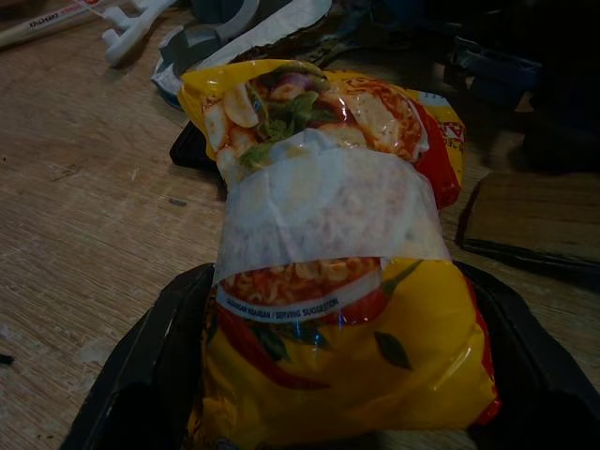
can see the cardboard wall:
no
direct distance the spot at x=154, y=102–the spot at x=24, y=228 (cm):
9
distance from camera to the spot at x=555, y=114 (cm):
12
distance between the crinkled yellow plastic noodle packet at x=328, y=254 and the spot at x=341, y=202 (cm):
1
